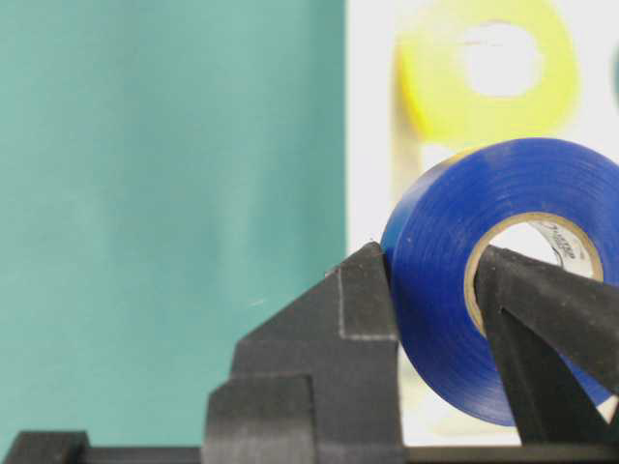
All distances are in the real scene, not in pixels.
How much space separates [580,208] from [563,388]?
4.7 centimetres

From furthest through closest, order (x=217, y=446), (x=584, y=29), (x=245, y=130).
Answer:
(x=584, y=29) → (x=245, y=130) → (x=217, y=446)

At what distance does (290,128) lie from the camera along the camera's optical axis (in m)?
0.26

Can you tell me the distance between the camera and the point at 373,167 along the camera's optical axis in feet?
0.84

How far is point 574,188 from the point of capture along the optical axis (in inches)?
5.97

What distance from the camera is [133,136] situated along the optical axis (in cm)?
24.8

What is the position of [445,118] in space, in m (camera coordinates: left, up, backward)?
(-0.055, 0.049, -0.248)

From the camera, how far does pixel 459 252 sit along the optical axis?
5.96 inches

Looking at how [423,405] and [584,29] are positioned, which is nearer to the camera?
[423,405]

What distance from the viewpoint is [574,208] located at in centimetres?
15.2

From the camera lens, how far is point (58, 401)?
0.743 ft

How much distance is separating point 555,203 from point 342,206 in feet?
0.38

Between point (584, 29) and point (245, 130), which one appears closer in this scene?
point (245, 130)

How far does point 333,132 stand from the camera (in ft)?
0.86

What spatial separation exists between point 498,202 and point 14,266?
0.575 feet

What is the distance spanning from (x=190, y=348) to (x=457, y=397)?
0.12 m

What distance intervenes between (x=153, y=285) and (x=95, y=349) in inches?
1.23

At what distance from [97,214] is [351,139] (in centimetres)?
10.6

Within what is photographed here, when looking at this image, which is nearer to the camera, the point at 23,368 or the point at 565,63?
the point at 23,368

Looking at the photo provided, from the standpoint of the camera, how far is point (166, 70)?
25.5 centimetres

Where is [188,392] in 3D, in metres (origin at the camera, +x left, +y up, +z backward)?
(0.044, -0.056, -0.234)

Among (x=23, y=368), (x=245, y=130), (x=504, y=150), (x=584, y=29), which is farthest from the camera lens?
(x=584, y=29)

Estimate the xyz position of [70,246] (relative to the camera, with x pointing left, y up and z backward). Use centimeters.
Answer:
(8.9, -0.2, -23.7)
